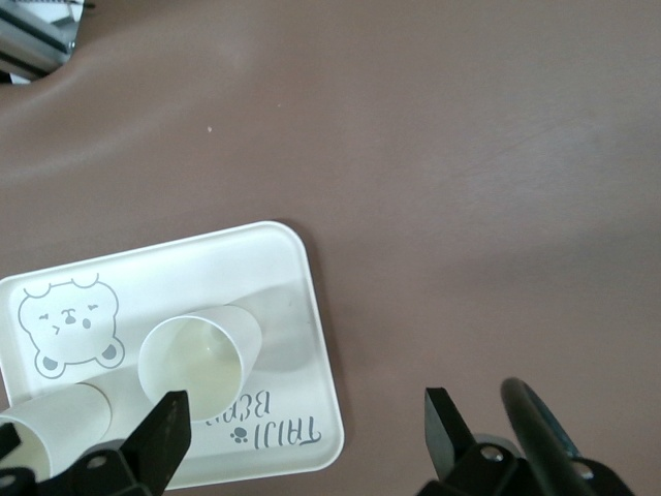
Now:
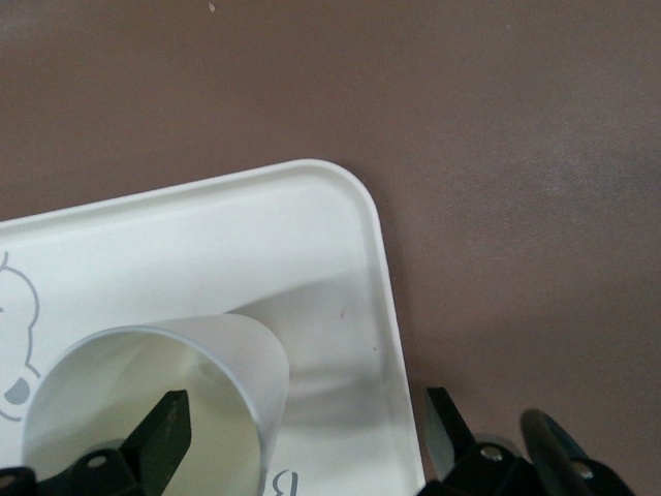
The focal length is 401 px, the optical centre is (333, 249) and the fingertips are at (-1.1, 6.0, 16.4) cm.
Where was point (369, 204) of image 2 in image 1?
[300, 245]
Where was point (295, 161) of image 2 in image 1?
[258, 222]
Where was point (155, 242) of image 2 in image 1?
[182, 267]
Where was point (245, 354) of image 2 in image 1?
[234, 325]
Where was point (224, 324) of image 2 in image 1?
[225, 311]
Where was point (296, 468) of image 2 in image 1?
[267, 388]
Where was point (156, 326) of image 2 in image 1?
[189, 314]
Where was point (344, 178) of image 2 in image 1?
[286, 231]
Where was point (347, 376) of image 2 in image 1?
[293, 336]
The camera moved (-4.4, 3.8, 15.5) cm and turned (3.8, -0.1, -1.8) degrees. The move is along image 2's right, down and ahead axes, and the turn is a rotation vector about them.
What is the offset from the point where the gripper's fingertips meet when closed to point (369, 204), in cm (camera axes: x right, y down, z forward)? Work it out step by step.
Match in image 1: (300, 245)
Lens distortion: small
Without the rotation = (300, 245) rotated by (-3.8, 0.1, 1.8) degrees = (300, 271)
Parallax in x = 300 - 369 = -69 px
Pixels from centre = 300 - 333 = -33 px
Depth = (focal length * move right - pixels from centre * move ahead) / parallax = (401 * (-4.4) - (-33) * 15.5) / (-69) = (-1764.4 - (-511.5)) / (-69) = -1252.9 / (-69) = 18.2 cm
Right of the camera = (x - centre x) * depth / focal length = (369 - 333) * 18.2 / 401 = 1.6 cm
Down from the camera = (y - centre y) * depth / focal length = (204 - 249) * 18.2 / 401 = -2.0 cm
Offset = (right, down, depth) - fingertips = (1.6, -2.0, 18.2) - (-1.1, 6.0, 16.4) = (2.7, -8.0, 1.8) cm
Would the fingertips close on that exact spot? no
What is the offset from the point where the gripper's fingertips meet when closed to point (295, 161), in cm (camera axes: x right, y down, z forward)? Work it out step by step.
Match in image 1: (258, 222)
Lens distortion: small
Without the rotation = (258, 222) rotated by (-3.8, 0.1, 1.8) degrees = (259, 246)
Parallax in y = 246 - 161 = 85 px
Pixels from centre = 246 - 249 = -3 px
Depth = (focal length * move down - pixels from centre * move ahead) / parallax = (401 * 3.8 - (-3) * 15.5) / 85 = (1523.8 - (-46.5)) / 85 = 1570.3 / 85 = 18.5 cm
Right of the camera = (x - centre x) * depth / focal length = (295 - 333) * 18.5 / 401 = -1.8 cm
Down from the camera = (y - centre y) * depth / focal length = (161 - 249) * 18.5 / 401 = -4.1 cm
Offset = (right, down, depth) - fingertips = (-1.8, -4.1, 18.5) - (-1.1, 6.0, 16.4) = (-0.7, -10.1, 2.1) cm
Would the fingertips close on that exact spot? no
